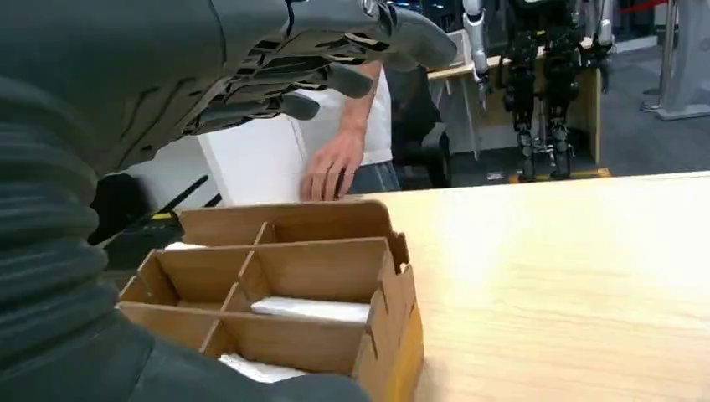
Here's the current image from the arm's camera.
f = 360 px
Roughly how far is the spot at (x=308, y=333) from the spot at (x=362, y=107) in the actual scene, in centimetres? 54.6 cm.
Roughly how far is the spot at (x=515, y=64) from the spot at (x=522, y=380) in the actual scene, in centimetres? 192.4 cm.
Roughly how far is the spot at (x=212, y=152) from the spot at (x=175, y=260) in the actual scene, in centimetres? 21.4 cm.
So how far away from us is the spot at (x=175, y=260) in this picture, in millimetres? 286 mm.
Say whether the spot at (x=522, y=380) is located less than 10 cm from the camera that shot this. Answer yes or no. No.
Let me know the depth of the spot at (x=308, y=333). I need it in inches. 8.0 in.
